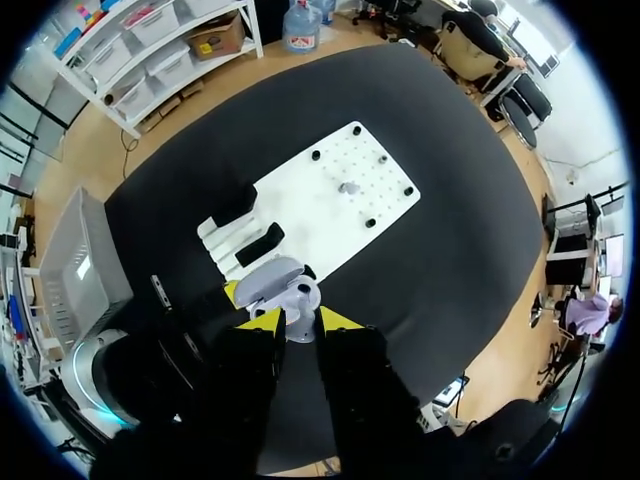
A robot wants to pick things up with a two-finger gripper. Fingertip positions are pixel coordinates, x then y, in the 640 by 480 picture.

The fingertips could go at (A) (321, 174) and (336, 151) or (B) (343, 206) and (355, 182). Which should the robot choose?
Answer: B

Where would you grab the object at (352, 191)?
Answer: [[342, 206], [354, 180]]

